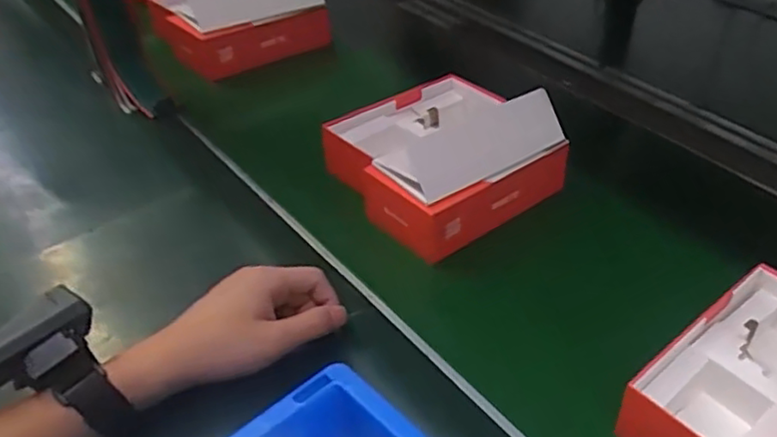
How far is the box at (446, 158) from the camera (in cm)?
63.6
